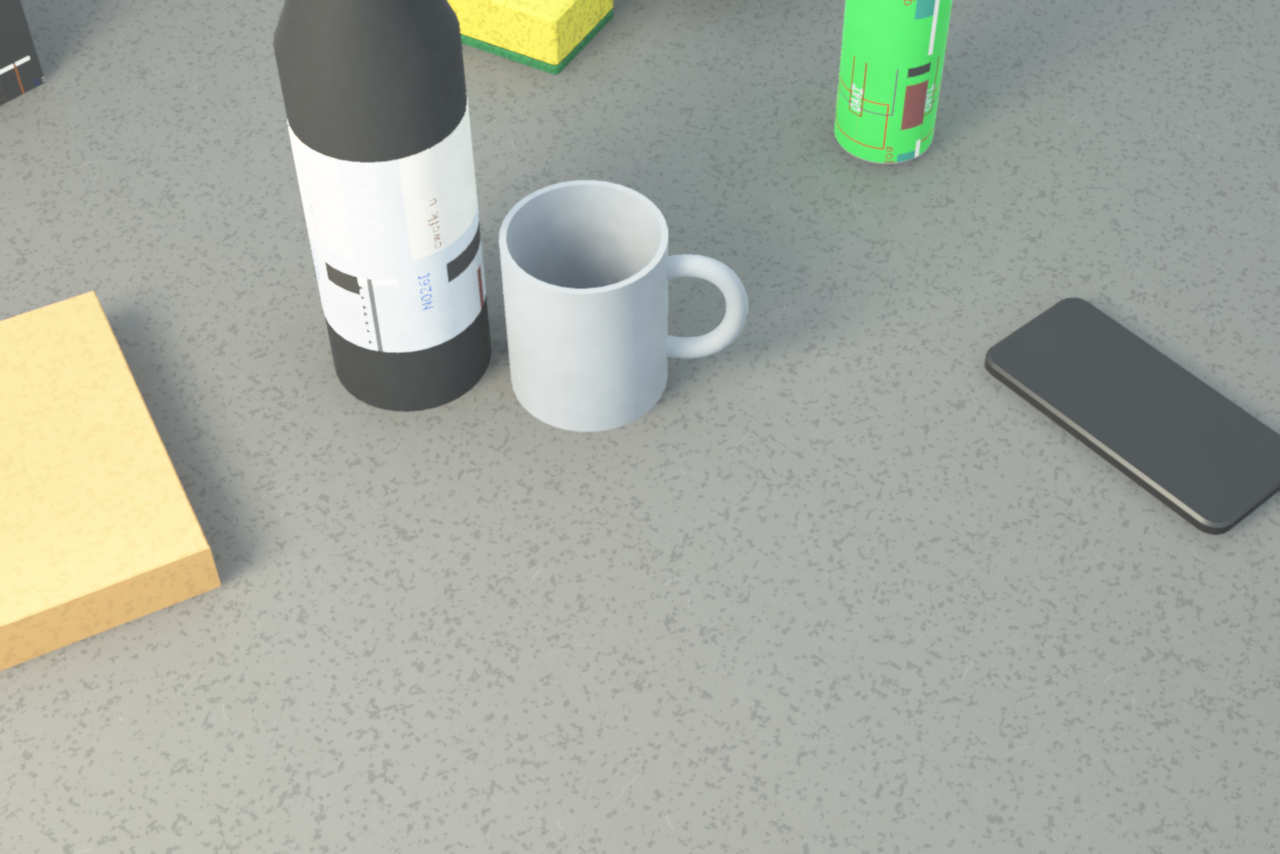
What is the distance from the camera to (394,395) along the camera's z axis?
84.5 cm

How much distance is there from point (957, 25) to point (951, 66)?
0.040 m

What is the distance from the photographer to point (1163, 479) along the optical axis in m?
0.811

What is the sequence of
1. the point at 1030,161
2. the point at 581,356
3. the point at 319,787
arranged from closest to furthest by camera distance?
1. the point at 319,787
2. the point at 581,356
3. the point at 1030,161

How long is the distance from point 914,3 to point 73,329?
17.03 inches

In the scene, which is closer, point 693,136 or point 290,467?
point 290,467

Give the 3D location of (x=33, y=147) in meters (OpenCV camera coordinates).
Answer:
(-0.329, -0.152, 0.986)

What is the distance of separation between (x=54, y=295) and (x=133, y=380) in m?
0.109

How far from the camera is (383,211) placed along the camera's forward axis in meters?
0.761

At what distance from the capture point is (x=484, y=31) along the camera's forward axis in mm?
1028

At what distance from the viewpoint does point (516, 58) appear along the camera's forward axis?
1030 millimetres

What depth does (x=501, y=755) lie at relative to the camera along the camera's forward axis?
727 millimetres

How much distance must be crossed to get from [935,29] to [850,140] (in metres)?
0.081

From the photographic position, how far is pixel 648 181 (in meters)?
0.963

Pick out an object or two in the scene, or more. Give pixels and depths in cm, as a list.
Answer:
- phone (1142, 413): 83.7 cm

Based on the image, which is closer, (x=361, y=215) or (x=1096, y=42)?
(x=361, y=215)

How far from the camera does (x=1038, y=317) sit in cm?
88.0

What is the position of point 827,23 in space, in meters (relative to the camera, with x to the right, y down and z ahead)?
(0.109, -0.234, 1.056)
